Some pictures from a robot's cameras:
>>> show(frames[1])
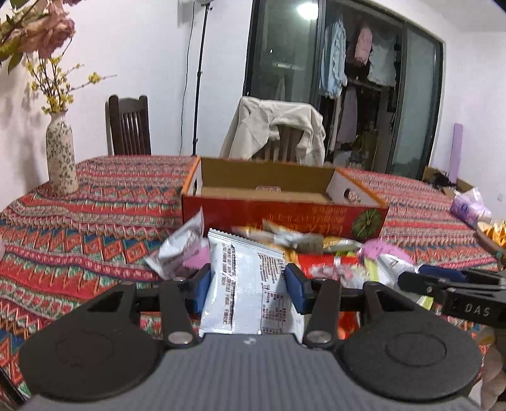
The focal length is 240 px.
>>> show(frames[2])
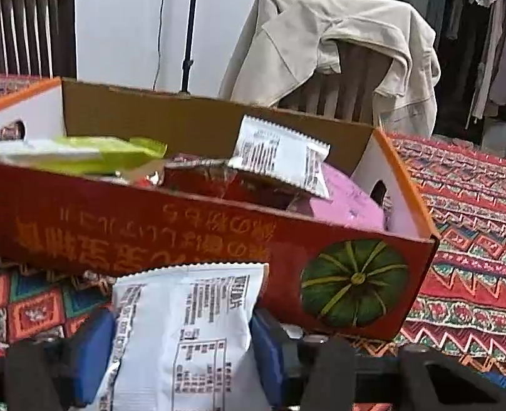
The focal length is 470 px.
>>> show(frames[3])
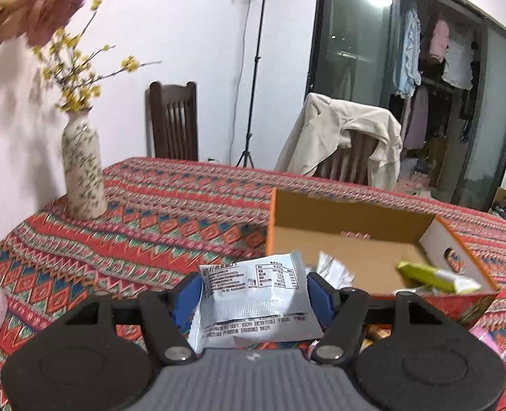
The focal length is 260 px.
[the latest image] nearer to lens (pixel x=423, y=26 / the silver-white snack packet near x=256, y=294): silver-white snack packet near x=256, y=294
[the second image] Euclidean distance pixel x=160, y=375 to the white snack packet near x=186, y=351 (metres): 0.01
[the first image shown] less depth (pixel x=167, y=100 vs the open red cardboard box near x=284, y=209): open red cardboard box near x=284, y=209
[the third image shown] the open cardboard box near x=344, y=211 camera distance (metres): 0.43
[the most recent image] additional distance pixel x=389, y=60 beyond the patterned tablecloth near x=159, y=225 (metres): 1.22
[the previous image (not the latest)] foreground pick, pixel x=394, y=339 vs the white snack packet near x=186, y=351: white snack packet near x=186, y=351
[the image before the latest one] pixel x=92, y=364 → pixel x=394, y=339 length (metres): 0.21
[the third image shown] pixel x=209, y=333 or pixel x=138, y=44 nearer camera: pixel x=209, y=333
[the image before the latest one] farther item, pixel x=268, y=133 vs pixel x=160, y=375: pixel x=268, y=133
